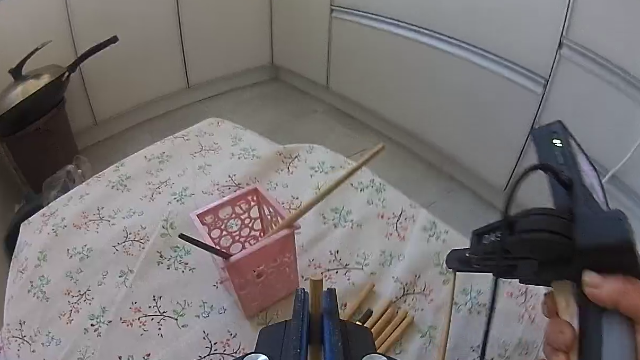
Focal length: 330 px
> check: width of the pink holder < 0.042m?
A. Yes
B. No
B
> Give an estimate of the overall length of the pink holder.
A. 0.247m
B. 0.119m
B
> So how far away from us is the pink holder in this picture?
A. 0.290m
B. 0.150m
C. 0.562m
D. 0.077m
A
